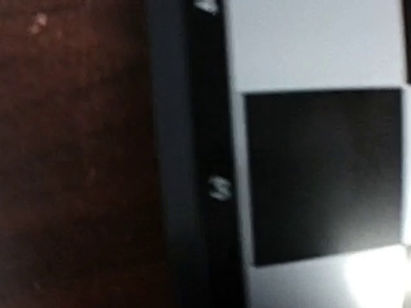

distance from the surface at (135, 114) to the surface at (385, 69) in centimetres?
5.2
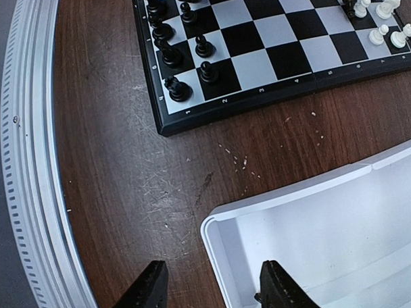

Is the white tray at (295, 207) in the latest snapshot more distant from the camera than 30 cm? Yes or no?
no
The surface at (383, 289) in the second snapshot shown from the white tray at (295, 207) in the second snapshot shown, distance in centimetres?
14.6
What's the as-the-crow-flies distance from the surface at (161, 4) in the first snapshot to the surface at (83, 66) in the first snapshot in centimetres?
2.0
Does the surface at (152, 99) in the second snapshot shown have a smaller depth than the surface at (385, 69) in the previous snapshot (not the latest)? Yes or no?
no
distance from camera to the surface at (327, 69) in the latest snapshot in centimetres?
17.0
